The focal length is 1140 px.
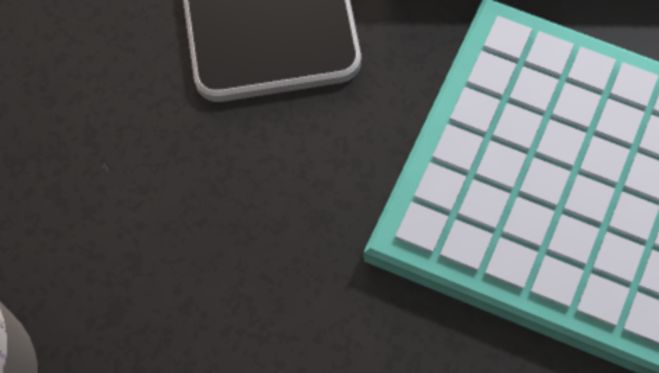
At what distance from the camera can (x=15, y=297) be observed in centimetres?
46.3

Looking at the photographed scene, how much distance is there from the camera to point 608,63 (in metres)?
0.476

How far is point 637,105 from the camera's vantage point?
1.540 feet

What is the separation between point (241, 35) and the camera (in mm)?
499

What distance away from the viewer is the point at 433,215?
451 mm

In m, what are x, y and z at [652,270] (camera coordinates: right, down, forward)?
(0.126, 0.033, 0.437)

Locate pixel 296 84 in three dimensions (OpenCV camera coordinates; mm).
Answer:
(-14, -44, 490)

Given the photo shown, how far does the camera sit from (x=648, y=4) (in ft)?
1.665

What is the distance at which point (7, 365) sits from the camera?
0.414 m

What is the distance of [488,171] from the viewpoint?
1.502ft

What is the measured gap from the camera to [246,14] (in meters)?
0.503
